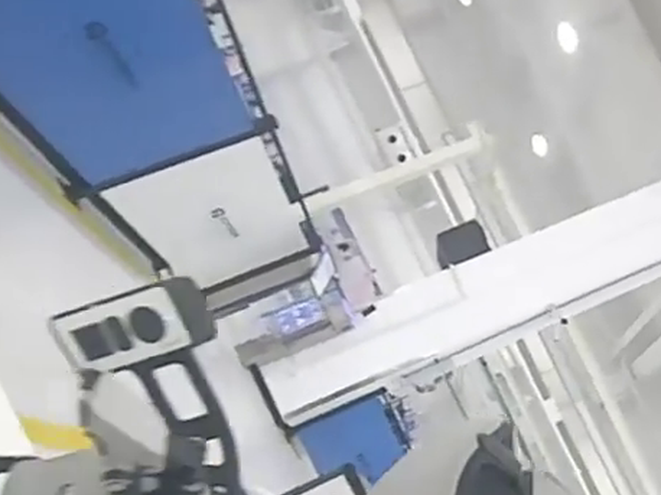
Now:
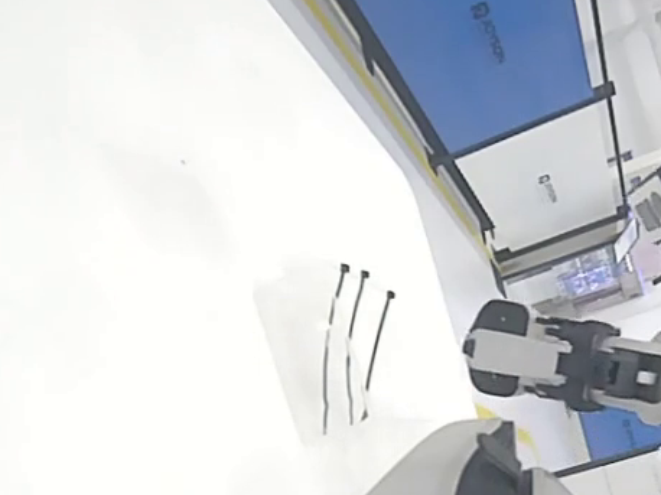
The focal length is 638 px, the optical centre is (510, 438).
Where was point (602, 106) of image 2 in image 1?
[266, 139]
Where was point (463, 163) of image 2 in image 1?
[112, 196]
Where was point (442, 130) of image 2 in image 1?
[73, 159]
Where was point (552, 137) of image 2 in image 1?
[214, 170]
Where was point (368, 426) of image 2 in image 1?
out of view
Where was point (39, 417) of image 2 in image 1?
out of view
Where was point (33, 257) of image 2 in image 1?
out of view
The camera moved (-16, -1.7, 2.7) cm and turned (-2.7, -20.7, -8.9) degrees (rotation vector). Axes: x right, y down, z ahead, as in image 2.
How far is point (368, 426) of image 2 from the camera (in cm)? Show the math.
Same point in image 1: out of view, so can't triangulate
Depth by eye: about 44.7 cm
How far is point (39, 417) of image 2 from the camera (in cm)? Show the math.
Same point in image 1: out of view, so can't triangulate
Depth by eye: about 20.6 cm
